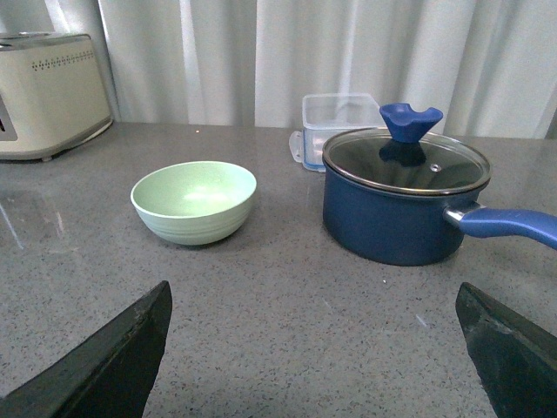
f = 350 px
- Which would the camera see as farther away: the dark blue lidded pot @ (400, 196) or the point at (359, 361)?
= dark blue lidded pot @ (400, 196)
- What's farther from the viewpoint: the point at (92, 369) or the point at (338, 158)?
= point at (338, 158)
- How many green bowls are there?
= There is one green bowl.
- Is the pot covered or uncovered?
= The pot is covered with a lid.
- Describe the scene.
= A pale green bowl and a dark blue pot with a glass lid sit on a grey speckled surface. Behind them are a clear plastic container and a cream-coloured appliance, with a white curtain in the background. Two dark gripper fingers reach in from the bottom corners.
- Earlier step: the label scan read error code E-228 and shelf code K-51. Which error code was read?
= The error code read was E-228.
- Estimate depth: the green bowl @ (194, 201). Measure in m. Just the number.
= 0.436
